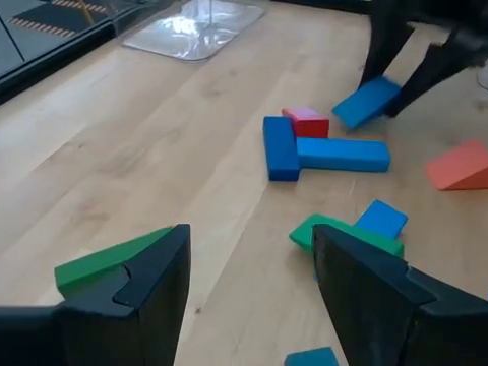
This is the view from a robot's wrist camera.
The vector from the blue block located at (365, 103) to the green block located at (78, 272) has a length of 27.3 centimeters.
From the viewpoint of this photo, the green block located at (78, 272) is 18.8 centimeters away.
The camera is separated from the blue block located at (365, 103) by 30.0 centimeters.
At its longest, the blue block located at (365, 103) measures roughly 5.9 centimeters.
